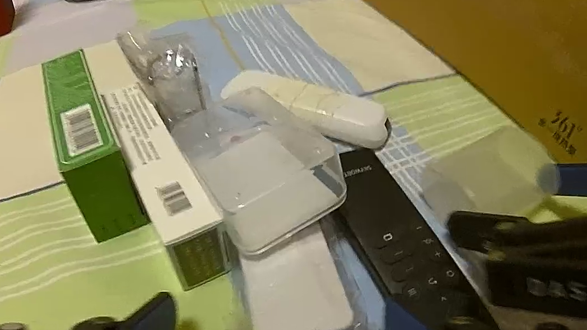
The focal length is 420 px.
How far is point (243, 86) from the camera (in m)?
0.274
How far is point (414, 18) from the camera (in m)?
0.349
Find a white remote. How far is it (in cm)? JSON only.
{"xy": [352, 119], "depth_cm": 25.1}
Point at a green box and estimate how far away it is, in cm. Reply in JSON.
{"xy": [93, 170], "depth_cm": 17.3}
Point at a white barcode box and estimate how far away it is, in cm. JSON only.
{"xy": [186, 221], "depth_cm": 16.7}
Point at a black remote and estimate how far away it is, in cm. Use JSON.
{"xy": [401, 251], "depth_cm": 18.6}
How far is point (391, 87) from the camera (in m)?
0.303
